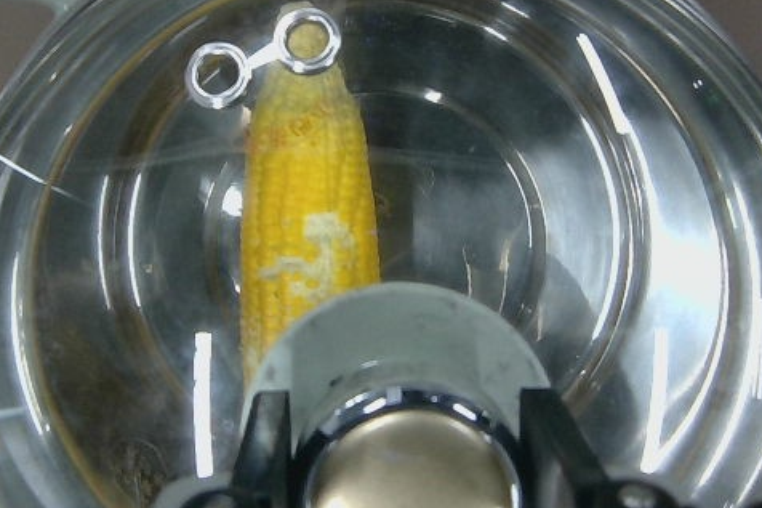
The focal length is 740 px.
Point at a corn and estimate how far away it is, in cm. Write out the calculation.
Position in the image: (308, 201)
Edges: (242, 223), (375, 223)
Span in pixels = 375 - 242 = 133 px
True span ≈ 4.4 cm
Depth = focal length · true span / span in pixels = 740 · 4.4 / 133 = 24.5 cm
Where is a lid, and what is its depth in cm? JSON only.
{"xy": [564, 165], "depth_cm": 25.9}
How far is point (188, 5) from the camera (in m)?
0.192
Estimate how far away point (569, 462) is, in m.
0.124
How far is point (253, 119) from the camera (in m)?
0.240
